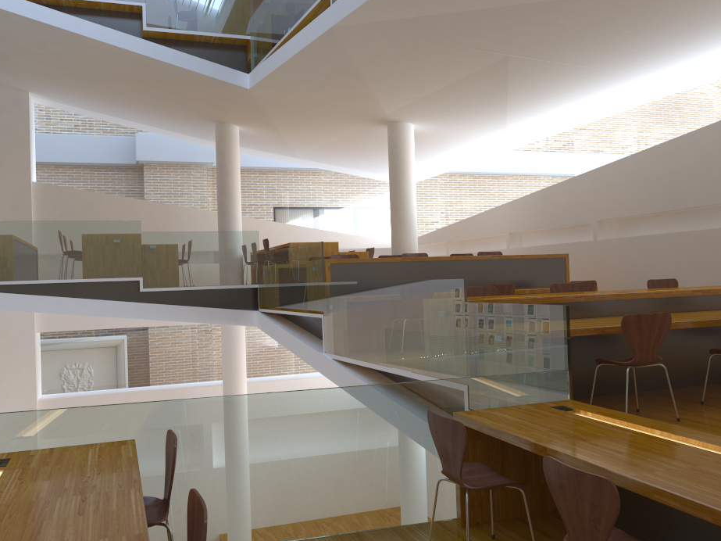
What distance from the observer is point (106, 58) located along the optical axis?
9.97 meters

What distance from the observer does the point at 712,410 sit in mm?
4659

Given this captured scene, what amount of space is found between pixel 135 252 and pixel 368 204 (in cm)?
708

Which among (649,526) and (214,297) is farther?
(214,297)

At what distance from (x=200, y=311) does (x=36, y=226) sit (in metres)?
2.38

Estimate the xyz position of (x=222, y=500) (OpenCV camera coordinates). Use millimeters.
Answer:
(-694, 1154, 3483)

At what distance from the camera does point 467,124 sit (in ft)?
35.6

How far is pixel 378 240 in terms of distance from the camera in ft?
50.4

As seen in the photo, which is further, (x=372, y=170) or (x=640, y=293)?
(x=372, y=170)

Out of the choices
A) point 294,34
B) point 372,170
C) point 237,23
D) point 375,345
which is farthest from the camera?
point 372,170

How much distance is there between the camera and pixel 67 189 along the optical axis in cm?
1325

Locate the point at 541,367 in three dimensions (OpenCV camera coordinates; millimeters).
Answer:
(1108, 590, 4236)

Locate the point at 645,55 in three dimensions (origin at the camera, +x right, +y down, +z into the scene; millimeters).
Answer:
(3090, -2333, 7488)

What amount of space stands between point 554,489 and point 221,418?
174cm

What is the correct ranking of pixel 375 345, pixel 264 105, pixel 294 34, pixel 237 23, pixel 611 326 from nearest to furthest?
pixel 611 326 < pixel 375 345 < pixel 294 34 < pixel 237 23 < pixel 264 105

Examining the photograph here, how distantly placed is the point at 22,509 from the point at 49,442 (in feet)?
3.30

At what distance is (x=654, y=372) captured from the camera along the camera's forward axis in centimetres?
552

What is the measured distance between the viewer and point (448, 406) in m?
3.81

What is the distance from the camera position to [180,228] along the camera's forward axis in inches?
549

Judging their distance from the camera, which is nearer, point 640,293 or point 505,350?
point 505,350

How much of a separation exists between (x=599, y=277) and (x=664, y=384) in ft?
12.8

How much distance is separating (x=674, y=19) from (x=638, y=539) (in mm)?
5071

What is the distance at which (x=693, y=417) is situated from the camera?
448cm
